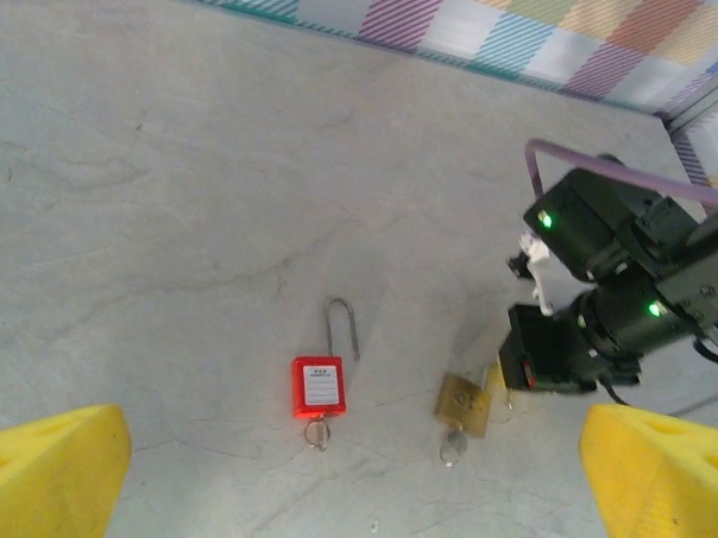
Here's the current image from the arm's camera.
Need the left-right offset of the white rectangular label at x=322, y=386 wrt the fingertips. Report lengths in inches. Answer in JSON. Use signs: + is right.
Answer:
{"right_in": -0.9}
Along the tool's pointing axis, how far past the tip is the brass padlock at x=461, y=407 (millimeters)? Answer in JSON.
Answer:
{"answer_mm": 240}
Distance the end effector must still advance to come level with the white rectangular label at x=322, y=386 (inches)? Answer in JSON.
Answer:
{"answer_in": 8.5}
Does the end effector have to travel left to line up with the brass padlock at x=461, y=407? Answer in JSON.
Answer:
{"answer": false}
